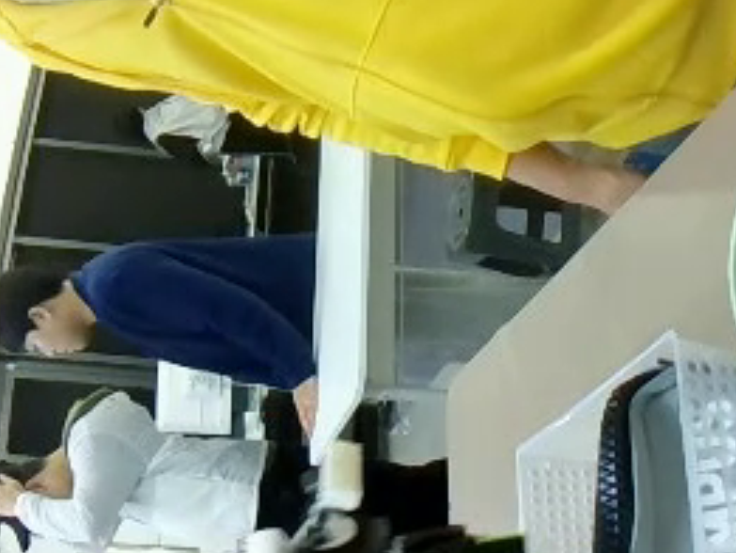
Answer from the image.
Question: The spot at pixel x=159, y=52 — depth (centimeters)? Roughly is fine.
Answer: around 80 cm

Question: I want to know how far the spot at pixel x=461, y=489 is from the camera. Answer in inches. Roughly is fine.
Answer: around 49 in

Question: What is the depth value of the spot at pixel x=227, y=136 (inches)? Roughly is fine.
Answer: around 207 in

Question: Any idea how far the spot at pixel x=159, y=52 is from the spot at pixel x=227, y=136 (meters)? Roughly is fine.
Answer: around 4.52 m

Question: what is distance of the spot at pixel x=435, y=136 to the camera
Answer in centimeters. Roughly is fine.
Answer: around 85 cm

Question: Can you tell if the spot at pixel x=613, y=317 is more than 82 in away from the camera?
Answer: no

